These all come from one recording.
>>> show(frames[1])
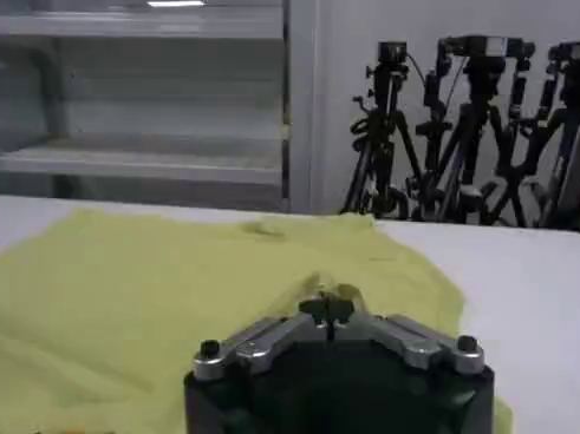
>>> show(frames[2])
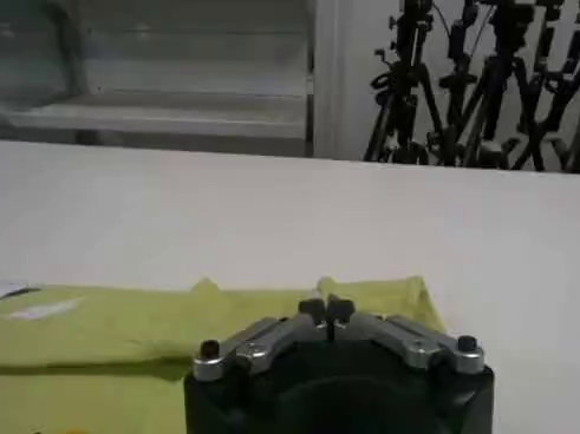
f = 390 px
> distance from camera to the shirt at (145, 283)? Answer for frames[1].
416 millimetres
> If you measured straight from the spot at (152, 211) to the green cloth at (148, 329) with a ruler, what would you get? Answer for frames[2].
202 millimetres
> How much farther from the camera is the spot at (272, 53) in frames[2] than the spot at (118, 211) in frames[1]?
714 millimetres
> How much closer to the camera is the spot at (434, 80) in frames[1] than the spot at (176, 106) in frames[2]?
220 millimetres
